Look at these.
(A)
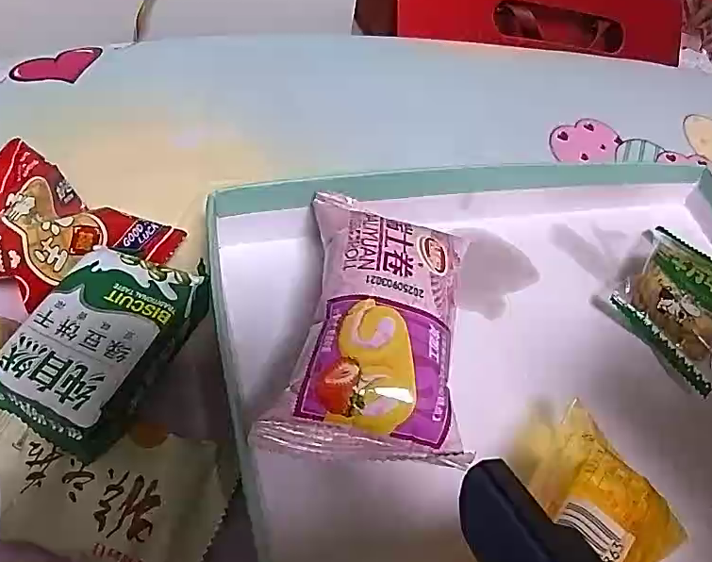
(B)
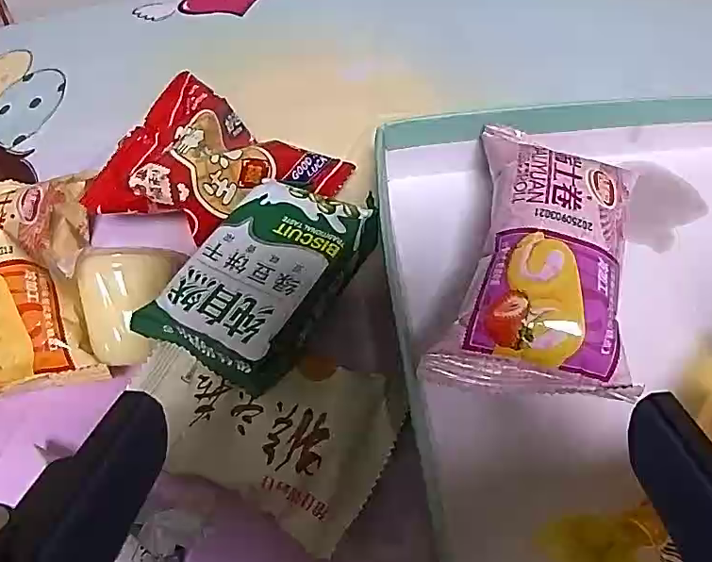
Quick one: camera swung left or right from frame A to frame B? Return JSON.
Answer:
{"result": "left"}
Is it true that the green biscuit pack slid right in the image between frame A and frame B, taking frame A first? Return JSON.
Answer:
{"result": "yes"}
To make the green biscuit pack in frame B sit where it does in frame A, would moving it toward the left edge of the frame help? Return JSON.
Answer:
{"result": "yes"}
